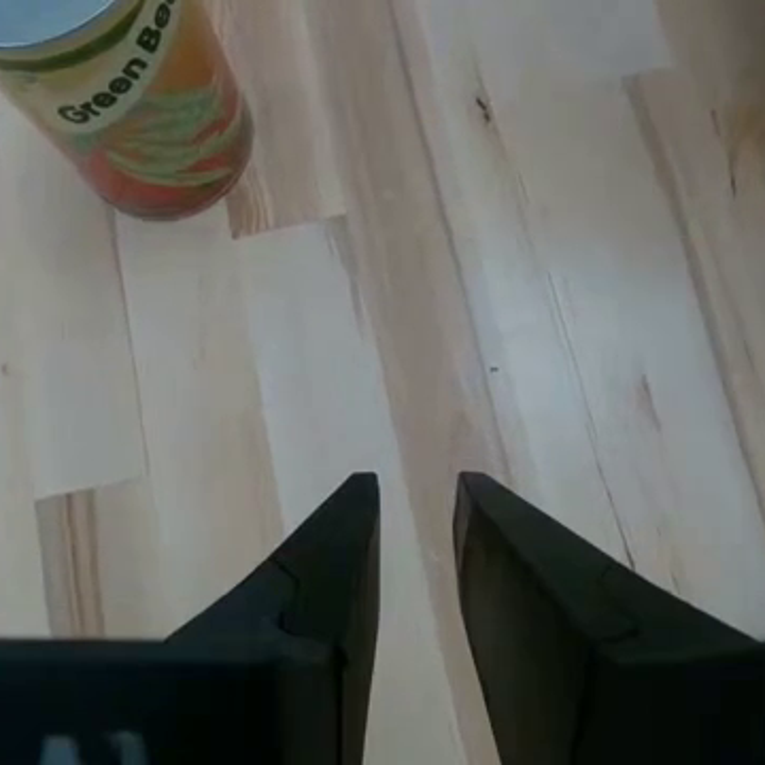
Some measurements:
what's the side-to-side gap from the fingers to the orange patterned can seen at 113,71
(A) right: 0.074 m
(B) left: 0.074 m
B
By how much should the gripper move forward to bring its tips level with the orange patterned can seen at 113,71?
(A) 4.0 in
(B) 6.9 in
A
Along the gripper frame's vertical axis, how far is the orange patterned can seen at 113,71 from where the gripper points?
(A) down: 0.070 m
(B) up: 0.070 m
B
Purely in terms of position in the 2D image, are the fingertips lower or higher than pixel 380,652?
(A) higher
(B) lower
A
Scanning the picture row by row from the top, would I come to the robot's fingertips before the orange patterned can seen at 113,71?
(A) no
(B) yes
A
